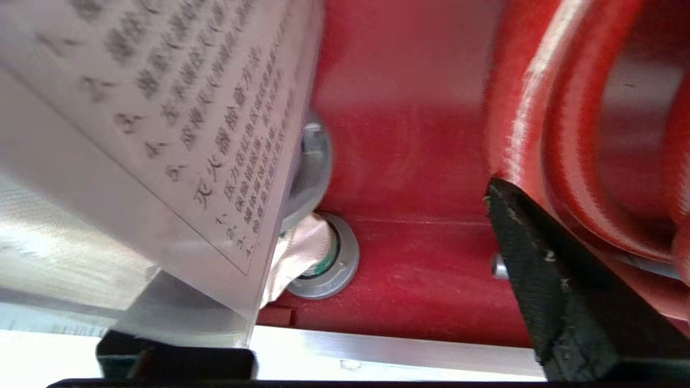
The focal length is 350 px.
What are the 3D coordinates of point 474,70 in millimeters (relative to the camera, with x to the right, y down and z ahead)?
(79, -78, 219)

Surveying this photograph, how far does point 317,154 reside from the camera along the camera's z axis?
0.215m

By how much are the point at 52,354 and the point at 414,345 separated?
17.84 inches

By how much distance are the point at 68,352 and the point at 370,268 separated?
0.396 m

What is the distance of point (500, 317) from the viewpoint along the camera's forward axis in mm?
387

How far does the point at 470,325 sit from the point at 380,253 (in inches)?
5.15

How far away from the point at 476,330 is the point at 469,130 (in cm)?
23.3

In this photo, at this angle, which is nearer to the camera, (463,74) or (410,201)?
(463,74)

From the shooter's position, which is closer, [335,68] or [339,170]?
[335,68]

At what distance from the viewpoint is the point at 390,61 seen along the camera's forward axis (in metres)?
0.215

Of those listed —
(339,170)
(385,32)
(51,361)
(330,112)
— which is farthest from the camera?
(51,361)

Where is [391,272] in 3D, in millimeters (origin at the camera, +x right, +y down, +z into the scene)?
(53, 96, 431)

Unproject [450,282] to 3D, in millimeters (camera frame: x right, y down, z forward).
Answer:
(122, 103, 416)

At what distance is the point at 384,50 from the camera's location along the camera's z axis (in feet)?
0.683

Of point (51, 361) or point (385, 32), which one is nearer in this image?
point (385, 32)

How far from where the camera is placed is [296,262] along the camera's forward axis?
358 millimetres

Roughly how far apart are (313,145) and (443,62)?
0.094 meters

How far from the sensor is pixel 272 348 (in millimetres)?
352

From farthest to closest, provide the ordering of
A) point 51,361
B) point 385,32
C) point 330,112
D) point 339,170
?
point 51,361 > point 339,170 > point 330,112 > point 385,32

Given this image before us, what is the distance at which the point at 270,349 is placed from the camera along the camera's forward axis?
35.2 centimetres

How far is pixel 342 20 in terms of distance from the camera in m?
0.192

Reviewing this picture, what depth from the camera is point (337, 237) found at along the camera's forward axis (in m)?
0.412

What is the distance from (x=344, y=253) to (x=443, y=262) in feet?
0.397
